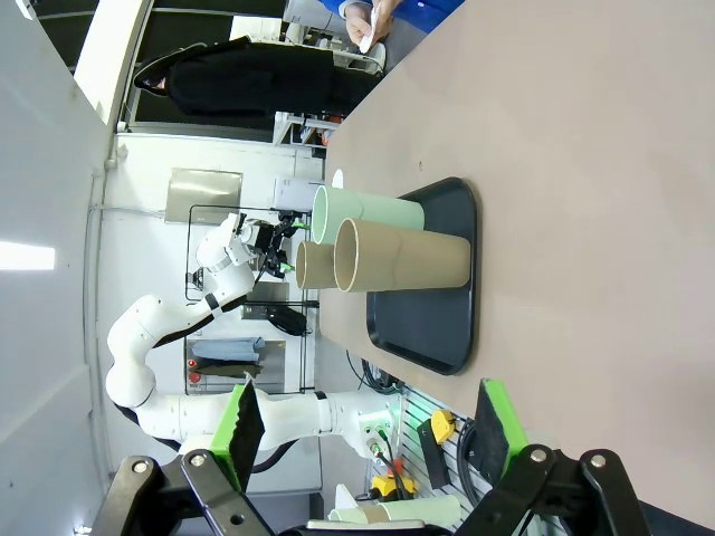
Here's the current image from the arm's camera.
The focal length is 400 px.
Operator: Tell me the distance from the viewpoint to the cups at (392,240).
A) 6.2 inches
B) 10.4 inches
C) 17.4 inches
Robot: C) 17.4 inches
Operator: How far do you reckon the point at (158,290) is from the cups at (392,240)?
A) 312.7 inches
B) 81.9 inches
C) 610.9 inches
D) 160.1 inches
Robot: D) 160.1 inches
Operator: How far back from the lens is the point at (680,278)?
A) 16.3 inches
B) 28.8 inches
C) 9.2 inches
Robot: C) 9.2 inches
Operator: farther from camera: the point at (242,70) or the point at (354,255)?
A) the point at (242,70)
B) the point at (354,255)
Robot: A) the point at (242,70)
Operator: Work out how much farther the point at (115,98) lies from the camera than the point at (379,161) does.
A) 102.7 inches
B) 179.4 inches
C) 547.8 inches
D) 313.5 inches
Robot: A) 102.7 inches
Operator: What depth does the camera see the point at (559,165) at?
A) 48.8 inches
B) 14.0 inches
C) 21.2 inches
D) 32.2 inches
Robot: B) 14.0 inches
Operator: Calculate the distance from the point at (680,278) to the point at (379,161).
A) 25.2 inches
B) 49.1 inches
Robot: A) 25.2 inches
